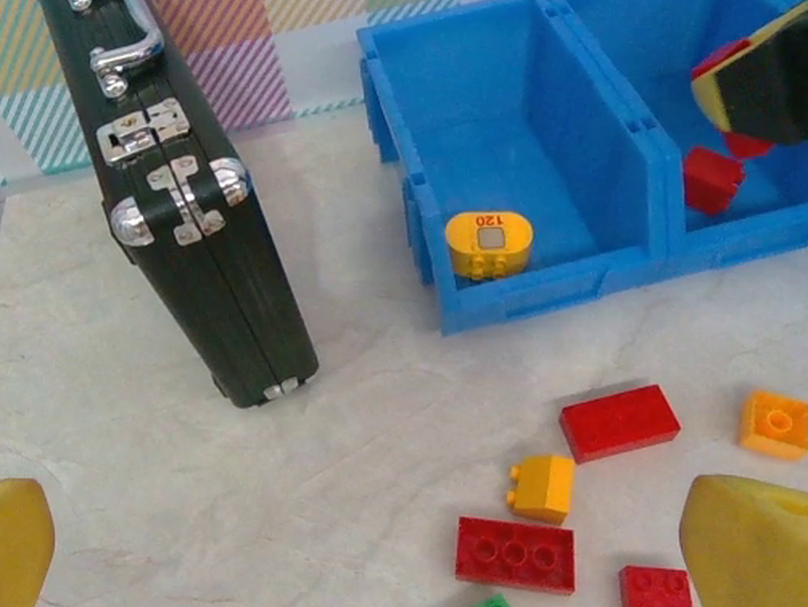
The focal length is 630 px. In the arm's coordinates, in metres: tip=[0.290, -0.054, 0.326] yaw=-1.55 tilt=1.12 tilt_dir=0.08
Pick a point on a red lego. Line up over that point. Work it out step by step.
Red lego: at (517, 554)
Where the gripper would land: below the image
Gap right in the image ≈ 0.055 m
Gap up in the image ≈ 0.064 m
Image right, in the arm's axes = (cos(yaw), sin(yaw)) = (cos(-1.55), sin(-1.55)) = (0.021, -1.000)
Image up, in the arm's axes = (-sin(yaw), cos(yaw)) = (1.000, 0.021)
Move = gap right × image right + gap up × image up = 0.055 × (0.021, -1.000) + 0.064 × (1.000, 0.021) = (0.065, -0.054) m
Target = tip + move = (0.290, -0.054) + (0.065, -0.054) = (0.355, -0.108) m
Distance to move = √(0.065² + (-0.054)²) = 0.085 m
Already lined up (within 0.02 m)? 0.085 ≥ 0.02, so no
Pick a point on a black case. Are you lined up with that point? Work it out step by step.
Black case: at (181, 200)
Where the gripper would land: below the image
Gap right in the image ≈ -0.089 m
Gap up in the image ≈ 0.165 m
Image right, in the arm's axes = (cos(yaw), sin(yaw)) = (cos(-1.55), sin(-1.55)) = (0.021, -1.000)
Image up, in the arm's axes = (-sin(yaw), cos(yaw)) = (1.000, 0.021)
Move = gap right × image right + gap up × image up = -0.089 × (0.021, -1.000) + 0.165 × (1.000, 0.021) = (0.163, 0.092) m
Target = tip + move = (0.290, -0.054) + (0.163, 0.092) = (0.453, 0.038) m
Distance to move = √(0.163² + 0.092²) = 0.187 m
Lined up (within 0.02 m)? 0.187 ≥ 0.02, so no
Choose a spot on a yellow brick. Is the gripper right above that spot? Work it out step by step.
Yellow brick: at (541, 496)
Where the gripper would land: below the image
Gap right in the image ≈ 0.072 m
Gap up in the image ≈ 0.092 m
Image right, in the arm's axes = (cos(yaw), sin(yaw)) = (cos(-1.55), sin(-1.55)) = (0.021, -1.000)
Image up, in the arm's axes = (-sin(yaw), cos(yaw)) = (1.000, 0.021)
Move = gap right × image right + gap up × image up = 0.072 × (0.021, -1.000) + 0.092 × (1.000, 0.021) = (0.094, -0.070) m
Target = tip + move = (0.290, -0.054) + (0.094, -0.070) = (0.384, -0.124) m
Distance to move = √(0.094² + (-0.070)²) = 0.117 m
Lined up (within 0.02 m)? 0.117 ≥ 0.02, so no
